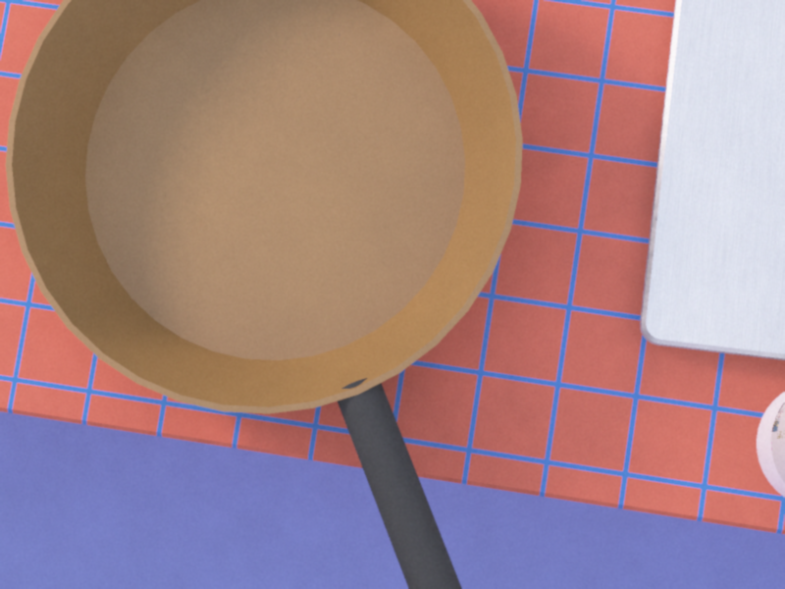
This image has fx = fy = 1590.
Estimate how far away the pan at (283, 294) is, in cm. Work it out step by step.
Physical size ≈ 19.9 cm
Edges: (43, 294), (477, 294)
Size in pixels = 477 - 43 = 434 px
Distance = focal length * physical size / size in pixels = 1590 * 19.9 / 434 = 72.9 cm
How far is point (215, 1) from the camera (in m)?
0.785
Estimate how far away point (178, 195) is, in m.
0.776
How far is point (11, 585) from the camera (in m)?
1.380
